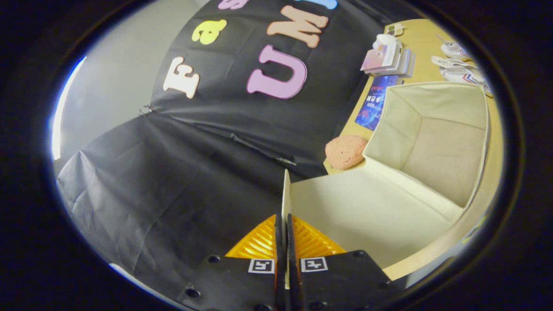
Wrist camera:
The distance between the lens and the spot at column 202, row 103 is 830 mm.
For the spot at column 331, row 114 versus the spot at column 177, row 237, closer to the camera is the spot at column 177, row 237.
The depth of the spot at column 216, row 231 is 494 mm.
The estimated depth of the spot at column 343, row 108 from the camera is 794 mm.
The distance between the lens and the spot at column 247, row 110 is 843 mm.
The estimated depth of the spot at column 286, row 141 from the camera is 921 mm.
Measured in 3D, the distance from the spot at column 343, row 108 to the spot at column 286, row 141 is 411 mm.
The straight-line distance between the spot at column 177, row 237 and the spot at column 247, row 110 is 805 mm.
